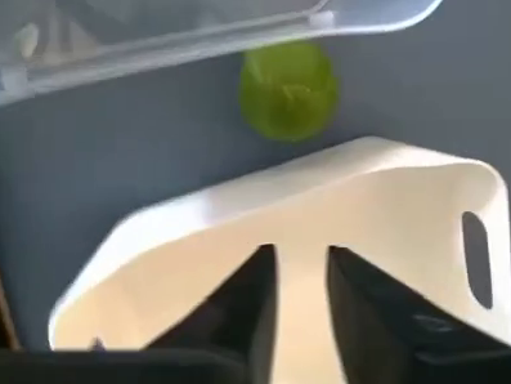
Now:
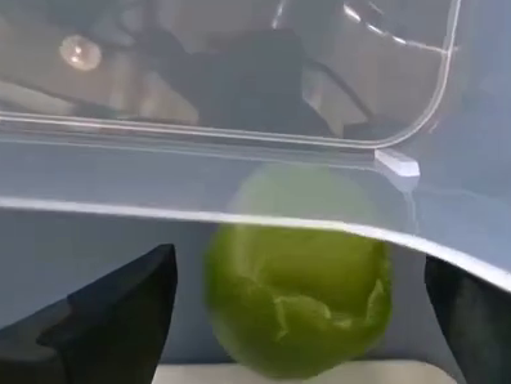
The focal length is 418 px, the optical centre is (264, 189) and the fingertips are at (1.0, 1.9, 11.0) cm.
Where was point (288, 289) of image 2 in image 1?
[288, 82]
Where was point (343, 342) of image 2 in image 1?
[321, 105]
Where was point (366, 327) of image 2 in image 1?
[327, 92]
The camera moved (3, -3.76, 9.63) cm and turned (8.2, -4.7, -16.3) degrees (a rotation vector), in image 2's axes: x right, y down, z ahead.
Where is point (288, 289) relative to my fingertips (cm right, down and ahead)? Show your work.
In image 1: (288, 82)
Lens distortion: small
With the camera's turn undone = (288, 82) rotated by (-8.2, 4.7, 16.3) degrees = (342, 158)
Parallax in y = 158 - 289 = -131 px
Pixels from centre = 158 - 189 = -31 px
Depth = (focal length × move down - pixels from centre × move ahead) / parallax = (418 × (-3.76) - (-31) × 9.63) / (-131) = (-1571.68 - (-298.53)) / (-131) = -1273.15 / (-131) = 9.7 cm
Right of the camera = (x - centre x) × depth / focal length = (288 - 264) × 9.7 / 418 = 0.6 cm
Down from the camera = (y - centre y) × depth / focal length = (289 - 189) × 9.7 / 418 = 2.3 cm
From the fingertips = (right, down, depth) - fingertips = (0.6, 2.3, 9.7) - (1.0, 1.9, 11.0) = (-0.4, 0.4, -1.3) cm
Between the fingers? yes
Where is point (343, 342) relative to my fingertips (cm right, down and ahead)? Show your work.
In image 1: (321, 105)
Lens distortion: small
With the camera's turn undone = (321, 105) rotated by (-8.2, 4.7, 16.3) degrees = (368, 188)
Parallax in y = 188 - 342 = -154 px
Pixels from centre = 188 - 189 = -1 px
Depth = (focal length × move down - pixels from centre × move ahead) / parallax = (418 × (-3.76) - (-1) × 9.63) / (-154) = (-1571.68 - (-9.63)) / (-154) = -1562.05 / (-154) = 10.1 cm
Right of the camera = (x - centre x) × depth / focal length = (343 - 264) × 10.1 / 418 = 1.9 cm
Down from the camera = (y - centre y) × depth / focal length = (342 - 189) × 10.1 / 418 = 3.7 cm
From the fingertips = (right, down, depth) - fingertips = (1.9, 3.7, 10.1) - (1.0, 1.9, 11.0) = (0.9, 1.8, -0.9) cm
Between the fingers? maybe
